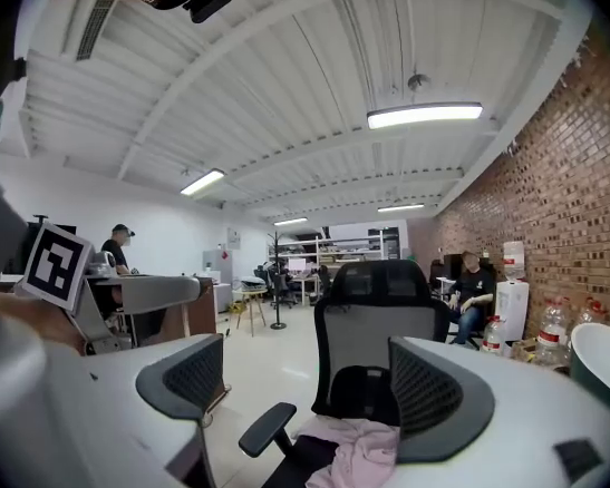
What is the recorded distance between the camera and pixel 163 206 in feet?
9.891

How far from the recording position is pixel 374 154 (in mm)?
2555

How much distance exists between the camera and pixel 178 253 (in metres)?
3.324

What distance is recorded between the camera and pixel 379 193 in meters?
4.077

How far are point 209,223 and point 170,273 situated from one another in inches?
64.05

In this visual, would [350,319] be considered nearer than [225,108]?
Yes

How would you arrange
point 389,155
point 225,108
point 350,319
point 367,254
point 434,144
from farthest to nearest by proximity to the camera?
point 367,254 > point 389,155 > point 434,144 > point 225,108 > point 350,319

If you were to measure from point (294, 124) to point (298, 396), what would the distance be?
2.964 metres

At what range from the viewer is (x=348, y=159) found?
2774mm

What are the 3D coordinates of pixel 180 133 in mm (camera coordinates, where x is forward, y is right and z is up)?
(1787, -1722, 1554)

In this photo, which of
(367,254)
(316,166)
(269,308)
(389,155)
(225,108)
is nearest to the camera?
(225,108)

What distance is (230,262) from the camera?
3.980 metres

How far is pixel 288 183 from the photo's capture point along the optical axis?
3687 millimetres

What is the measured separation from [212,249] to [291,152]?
325.0 centimetres

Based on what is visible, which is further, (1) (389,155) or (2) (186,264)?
(2) (186,264)

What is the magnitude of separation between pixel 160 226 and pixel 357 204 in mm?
5096

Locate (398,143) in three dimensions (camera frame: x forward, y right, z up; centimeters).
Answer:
(218.9, 143.2, 156.6)

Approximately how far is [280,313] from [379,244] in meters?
3.383

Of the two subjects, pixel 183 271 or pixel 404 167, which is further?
pixel 183 271

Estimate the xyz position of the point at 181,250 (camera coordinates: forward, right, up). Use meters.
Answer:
(3.381, -2.858, -0.120)

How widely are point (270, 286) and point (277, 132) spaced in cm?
359.8

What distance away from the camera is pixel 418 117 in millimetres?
1202

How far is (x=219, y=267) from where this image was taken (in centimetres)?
369.2
